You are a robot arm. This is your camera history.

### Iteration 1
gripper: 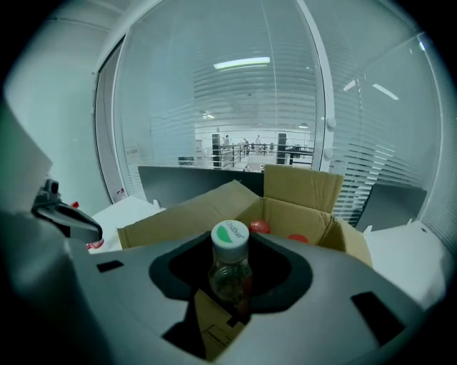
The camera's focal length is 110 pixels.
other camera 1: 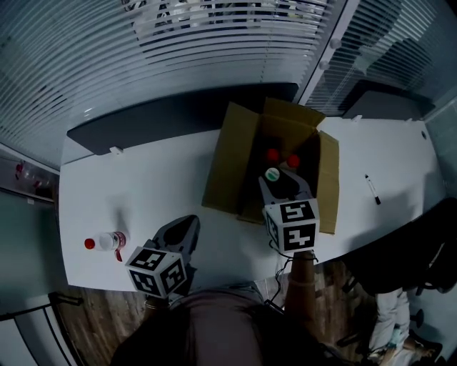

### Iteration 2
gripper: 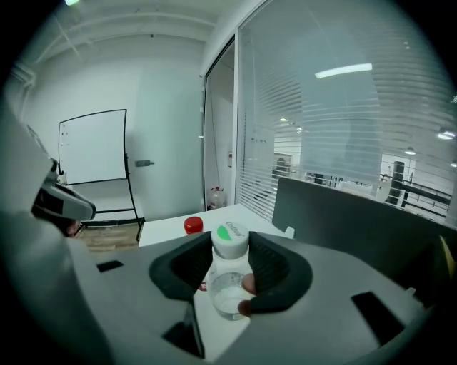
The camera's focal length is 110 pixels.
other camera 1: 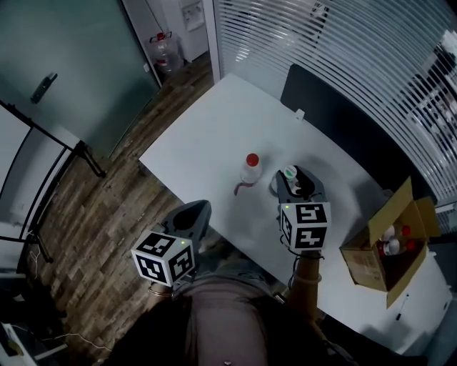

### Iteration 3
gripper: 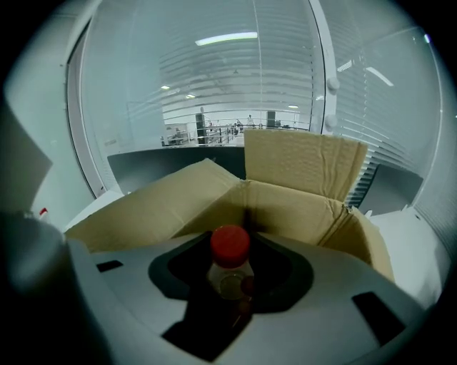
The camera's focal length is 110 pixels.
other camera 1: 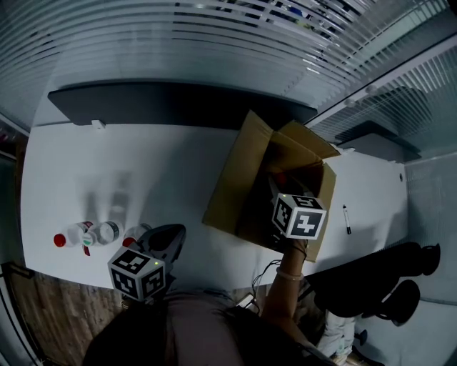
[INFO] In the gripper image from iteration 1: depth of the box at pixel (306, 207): 8 inches
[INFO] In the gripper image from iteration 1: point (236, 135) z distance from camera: 15 inches
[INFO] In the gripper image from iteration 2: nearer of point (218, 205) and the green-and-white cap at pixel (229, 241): The green-and-white cap at pixel (229, 241)
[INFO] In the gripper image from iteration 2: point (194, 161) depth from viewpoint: 59 inches
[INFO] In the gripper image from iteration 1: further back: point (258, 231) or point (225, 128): Point (225, 128)
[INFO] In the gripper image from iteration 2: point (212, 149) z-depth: 73 inches
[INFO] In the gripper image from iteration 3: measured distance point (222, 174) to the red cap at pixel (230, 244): 5 inches
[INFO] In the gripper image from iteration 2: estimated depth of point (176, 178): 54 inches
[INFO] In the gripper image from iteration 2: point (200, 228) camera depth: 6 inches
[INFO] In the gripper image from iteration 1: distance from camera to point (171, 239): 5 inches
